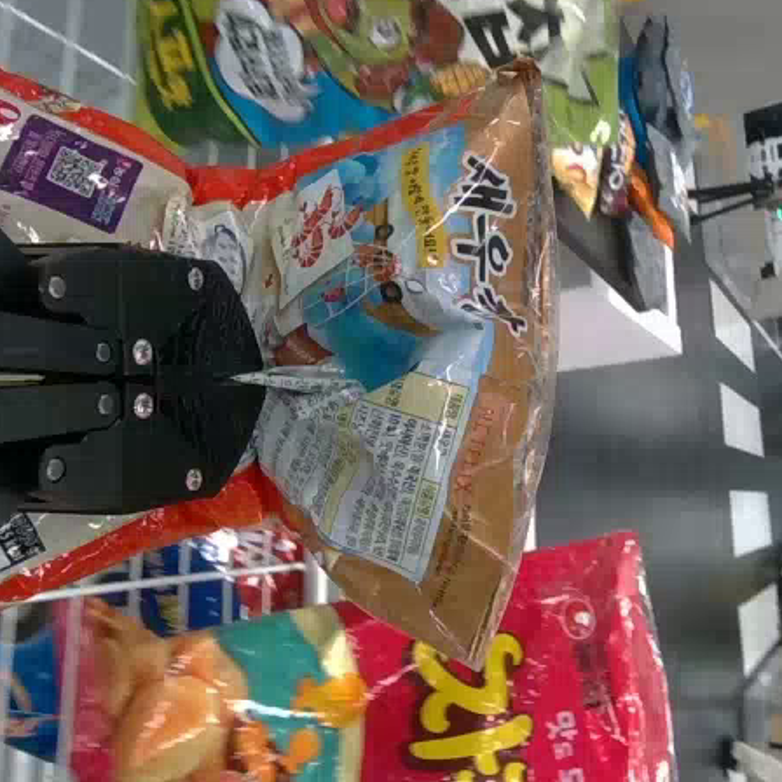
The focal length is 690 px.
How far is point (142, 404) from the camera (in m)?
0.137
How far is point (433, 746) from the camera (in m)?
0.256
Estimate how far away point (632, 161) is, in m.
1.389
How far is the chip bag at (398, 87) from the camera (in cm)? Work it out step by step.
Real span ≈ 21.2 cm
Edges: (140, 87), (615, 87)
Span in pixels = 615 − 140 = 475 px
Distance from the camera = focal length × real span ÷ span in pixels = 690 × 21.2 ÷ 475 = 30.8 cm
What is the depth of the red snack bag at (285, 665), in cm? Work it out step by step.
Real span ≈ 23.5 cm
Edges: (79, 665), (662, 665)
Span in pixels = 662 − 79 = 583 px
Distance from the camera = focal length × real span ÷ span in pixels = 690 × 23.5 ÷ 583 = 27.8 cm
